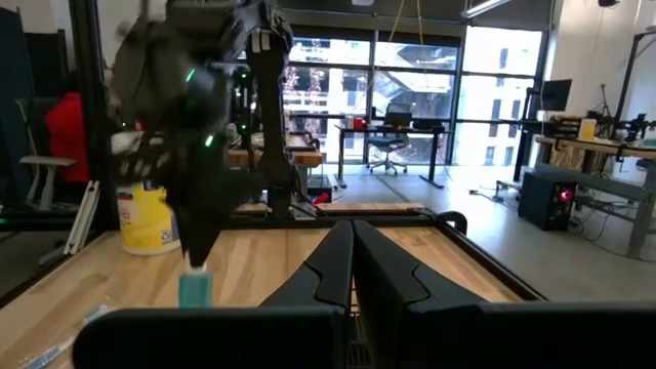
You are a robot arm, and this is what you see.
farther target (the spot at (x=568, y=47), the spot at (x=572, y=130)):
The spot at (x=568, y=47).
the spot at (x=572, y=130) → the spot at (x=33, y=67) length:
5.15 m.
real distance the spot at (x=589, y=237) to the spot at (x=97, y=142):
3.59 m.
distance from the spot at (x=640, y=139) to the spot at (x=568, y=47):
1.96 m.
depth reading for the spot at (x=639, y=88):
3.31 m.
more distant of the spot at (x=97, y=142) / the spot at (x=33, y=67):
The spot at (x=33, y=67).
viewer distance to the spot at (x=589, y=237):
2.89 m.
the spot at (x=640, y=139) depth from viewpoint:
3.15 m.
